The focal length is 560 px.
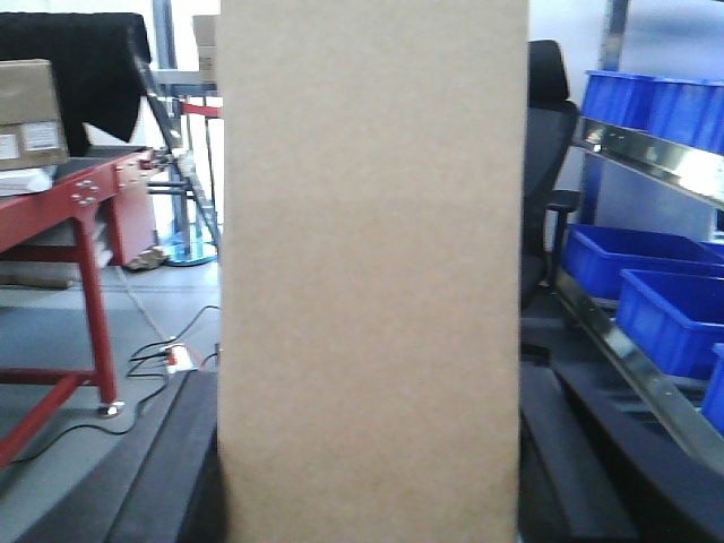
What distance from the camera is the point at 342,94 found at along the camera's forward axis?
0.083 metres

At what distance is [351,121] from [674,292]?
178.5 centimetres

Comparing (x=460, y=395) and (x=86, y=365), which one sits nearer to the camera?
(x=460, y=395)

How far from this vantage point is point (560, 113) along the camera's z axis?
6.468 ft

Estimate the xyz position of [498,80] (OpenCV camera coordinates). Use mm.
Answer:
(20, -26, 84)

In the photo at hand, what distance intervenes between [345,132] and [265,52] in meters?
0.017

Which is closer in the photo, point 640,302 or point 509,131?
point 509,131

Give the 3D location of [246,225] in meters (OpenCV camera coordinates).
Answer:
(-0.018, -0.004, 0.083)

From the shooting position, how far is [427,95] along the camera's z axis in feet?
0.273

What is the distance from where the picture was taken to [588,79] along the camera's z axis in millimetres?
1886

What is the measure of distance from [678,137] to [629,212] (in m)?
0.901

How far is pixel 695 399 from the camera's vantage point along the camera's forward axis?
1325 millimetres

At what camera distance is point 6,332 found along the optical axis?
2.312 m

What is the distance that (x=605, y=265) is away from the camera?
1831 mm

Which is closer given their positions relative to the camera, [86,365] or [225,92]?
[225,92]

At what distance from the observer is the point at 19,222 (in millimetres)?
1325

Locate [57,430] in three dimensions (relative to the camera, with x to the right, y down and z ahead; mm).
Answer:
(-936, 549, 1713)

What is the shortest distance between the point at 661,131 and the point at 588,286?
598mm

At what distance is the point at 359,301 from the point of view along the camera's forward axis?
0.277 ft

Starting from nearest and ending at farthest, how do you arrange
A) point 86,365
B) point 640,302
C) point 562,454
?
point 562,454
point 640,302
point 86,365

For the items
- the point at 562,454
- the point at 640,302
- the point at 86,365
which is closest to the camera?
the point at 562,454

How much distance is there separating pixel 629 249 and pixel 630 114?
0.632 meters
